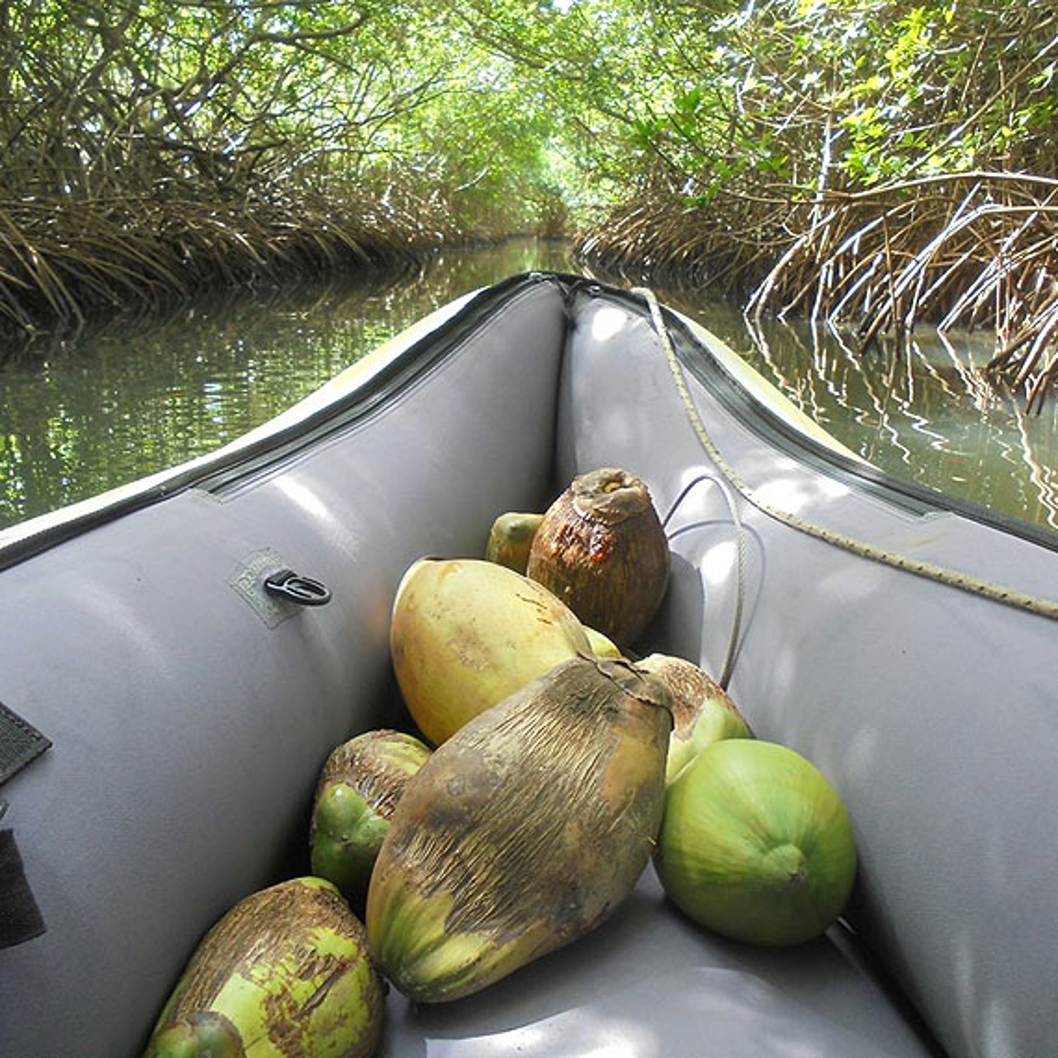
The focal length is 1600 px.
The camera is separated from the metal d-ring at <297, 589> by 129 cm.
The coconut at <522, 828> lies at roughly 109 cm from the camera.
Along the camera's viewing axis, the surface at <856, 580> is 130 cm out.
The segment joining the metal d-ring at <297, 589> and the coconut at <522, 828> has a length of 31 cm.
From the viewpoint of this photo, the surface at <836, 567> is 134 cm away.
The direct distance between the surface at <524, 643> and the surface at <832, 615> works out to 26 cm.
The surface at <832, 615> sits 130 cm from the camera.
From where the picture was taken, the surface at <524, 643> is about 135 cm away.
